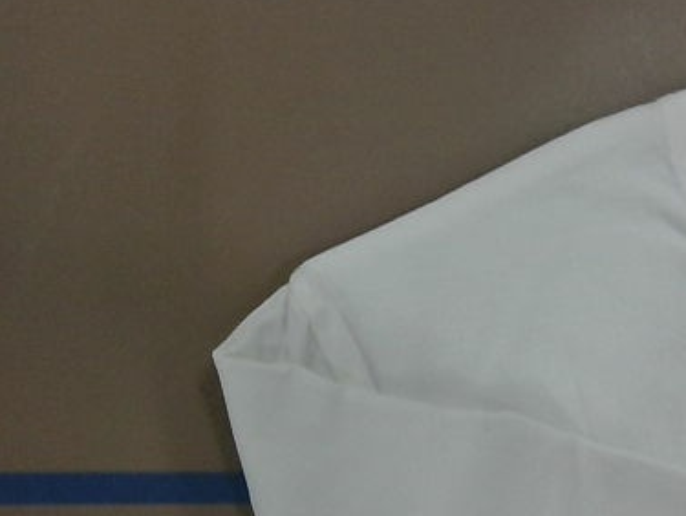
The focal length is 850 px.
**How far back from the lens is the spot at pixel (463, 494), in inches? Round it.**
11 inches

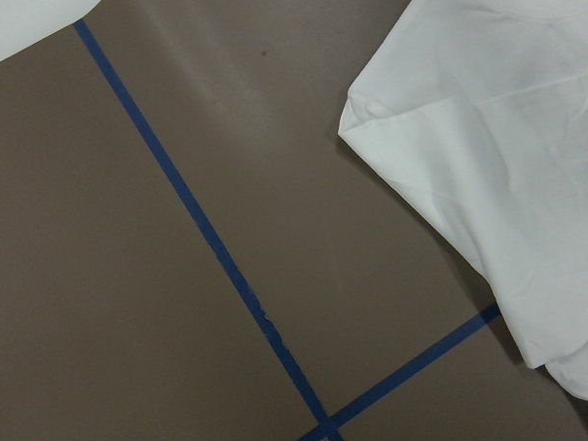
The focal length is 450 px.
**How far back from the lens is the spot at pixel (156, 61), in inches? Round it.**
15 inches

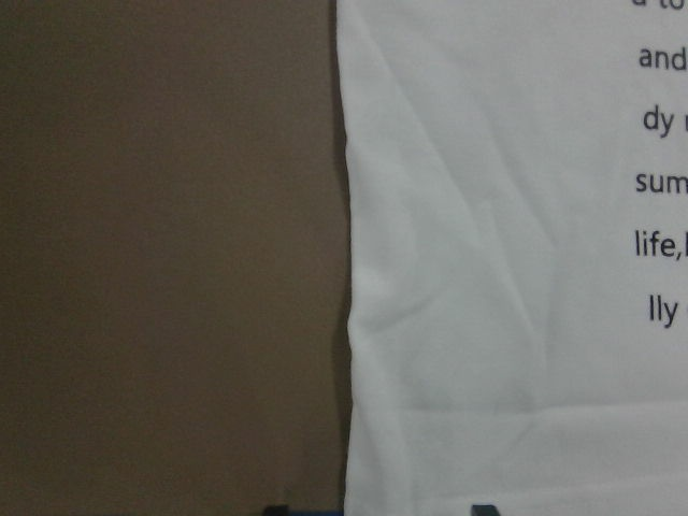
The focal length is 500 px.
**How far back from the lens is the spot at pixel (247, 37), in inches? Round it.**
6 inches

